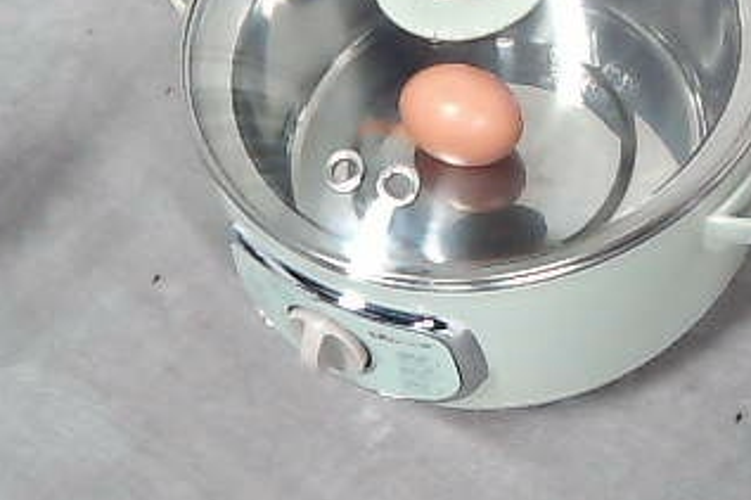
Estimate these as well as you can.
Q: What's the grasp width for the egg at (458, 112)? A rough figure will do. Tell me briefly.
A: About 5 centimetres.
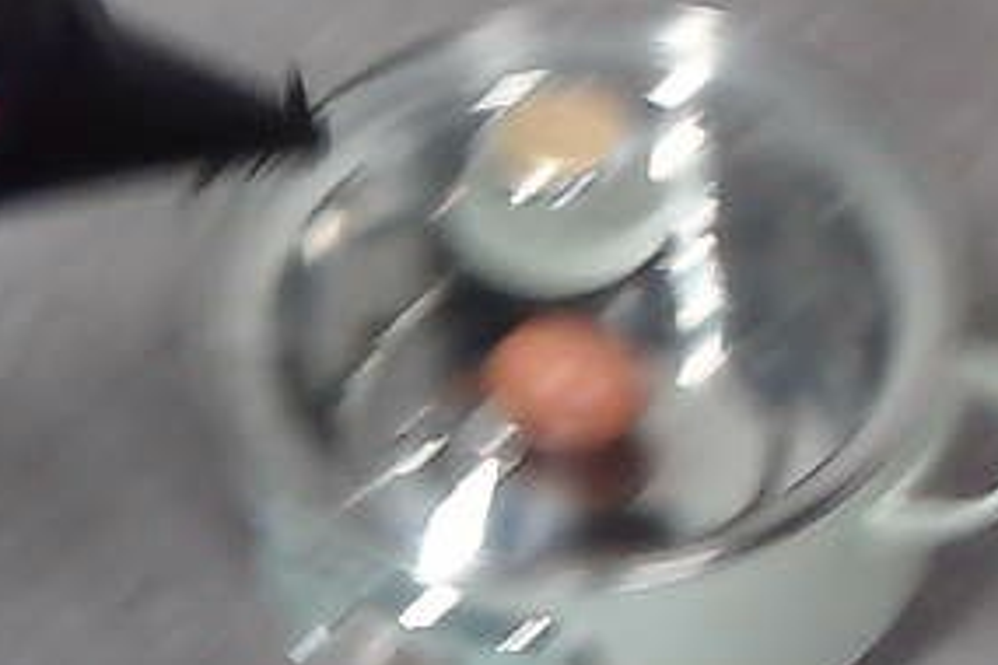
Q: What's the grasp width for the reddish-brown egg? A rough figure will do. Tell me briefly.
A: About 5 centimetres.
